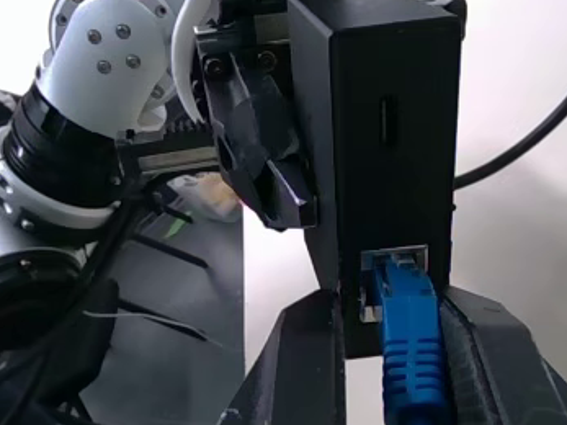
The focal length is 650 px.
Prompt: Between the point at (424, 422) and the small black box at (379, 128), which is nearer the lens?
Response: The point at (424, 422)

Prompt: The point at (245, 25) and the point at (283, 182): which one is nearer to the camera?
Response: The point at (283, 182)

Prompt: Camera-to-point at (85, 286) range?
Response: 12.3 in

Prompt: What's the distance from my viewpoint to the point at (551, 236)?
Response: 10.7 in

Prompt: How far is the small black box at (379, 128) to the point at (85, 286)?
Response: 9.7 in

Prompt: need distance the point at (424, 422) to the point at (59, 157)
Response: 9.8 in

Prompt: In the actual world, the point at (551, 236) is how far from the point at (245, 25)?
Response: 6.7 in

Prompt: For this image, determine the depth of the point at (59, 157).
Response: 11.3 in

